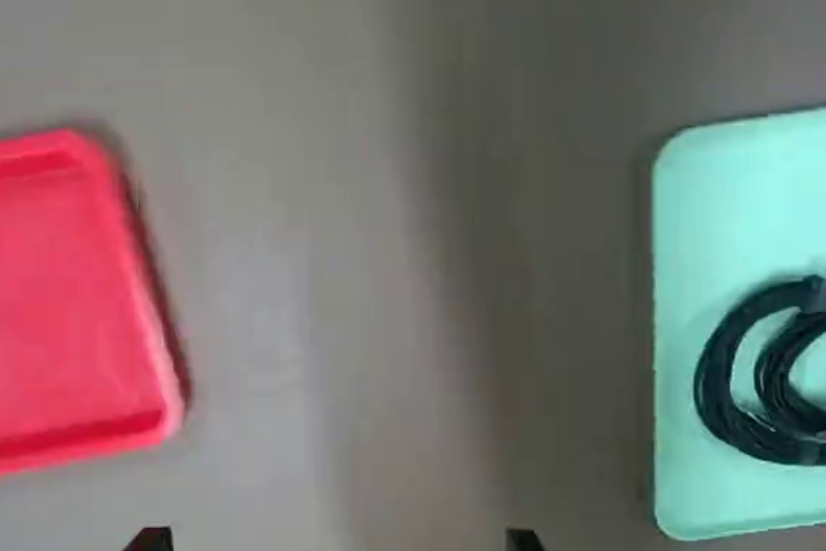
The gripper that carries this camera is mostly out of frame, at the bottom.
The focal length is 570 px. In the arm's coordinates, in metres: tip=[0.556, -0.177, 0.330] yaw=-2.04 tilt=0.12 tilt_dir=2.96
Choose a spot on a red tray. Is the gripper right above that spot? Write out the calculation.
Red tray: pixel (40, 365)
Where the gripper would land: (357, 323)
Error right in the picture ≈ -0.272 m
Error up in the picture ≈ -0.034 m
Picture right, in the arm's axes = (cos(yaw), sin(yaw)) = (cos(-2.04), sin(-2.04)) = (-0.452, -0.892)
Picture up, in the arm's axes = (-sin(yaw), cos(yaw)) = (0.892, -0.452)
Move = error right * picture right + error up * picture up = -0.272 * (-0.452, -0.892) + (-0.034) * (0.892, -0.452) = (0.093, 0.258) m
Goal = tip + move = (0.556, -0.177) + (0.093, 0.258) = (0.649, 0.081) m
Distance to move = sqrt(0.093^2 + 0.258^2) = 0.274 m
Lined up (within 0.02 m)? 0.274 >= 0.02, so no
